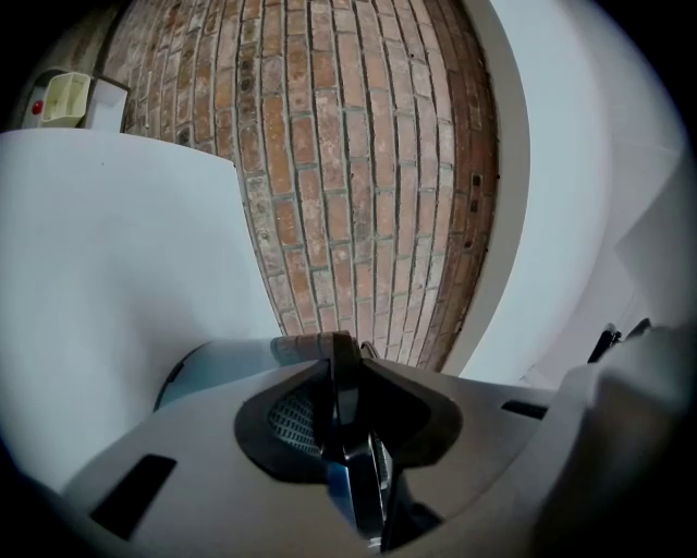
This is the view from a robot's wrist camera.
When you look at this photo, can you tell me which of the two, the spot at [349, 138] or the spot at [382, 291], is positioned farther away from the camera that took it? spot at [382, 291]
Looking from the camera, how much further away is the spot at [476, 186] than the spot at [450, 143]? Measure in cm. 5.4
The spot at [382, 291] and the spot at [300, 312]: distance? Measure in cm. 25.1
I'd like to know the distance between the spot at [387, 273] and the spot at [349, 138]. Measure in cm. 34.4
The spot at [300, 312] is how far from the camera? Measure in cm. 47.1
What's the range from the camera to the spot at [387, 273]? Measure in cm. 44.8
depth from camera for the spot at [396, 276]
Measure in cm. 45.7
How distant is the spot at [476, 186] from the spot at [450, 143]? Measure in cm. 14.7
